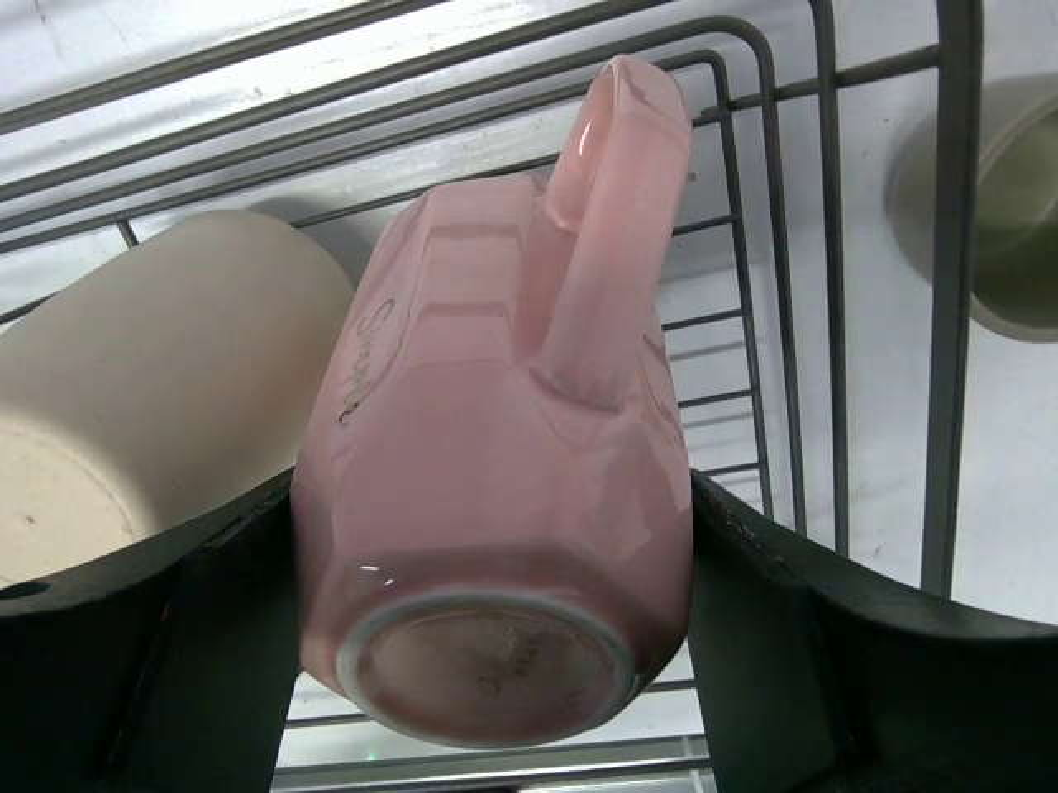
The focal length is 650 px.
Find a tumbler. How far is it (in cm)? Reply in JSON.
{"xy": [151, 398], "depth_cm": 13.0}
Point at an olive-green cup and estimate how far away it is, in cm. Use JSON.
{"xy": [992, 217], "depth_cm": 19.9}
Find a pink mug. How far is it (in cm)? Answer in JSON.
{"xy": [498, 479], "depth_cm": 9.3}
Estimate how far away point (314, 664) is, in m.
0.104
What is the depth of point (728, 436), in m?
0.253
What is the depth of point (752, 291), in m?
0.226
